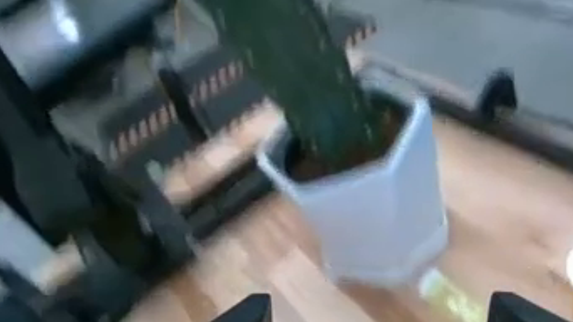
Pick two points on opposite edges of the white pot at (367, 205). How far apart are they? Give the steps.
Physical size ≈ 11.8 cm
Edge pixels: (314, 232), (435, 154)
Size in the image = sqrt((435 - 314)^2 + (232 - 154)^2) = 144 px
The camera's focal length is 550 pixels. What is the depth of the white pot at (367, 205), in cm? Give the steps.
Depth = focal length * physical size / size in the image = 550 * 11.8 / 144 = 45.1 cm
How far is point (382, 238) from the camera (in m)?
0.452
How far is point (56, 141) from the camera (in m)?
0.493
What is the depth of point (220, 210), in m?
0.650
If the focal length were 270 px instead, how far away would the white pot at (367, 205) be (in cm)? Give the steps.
Depth = focal length * physical size / size in the image = 270 * 11.8 / 144 = 22.1 cm
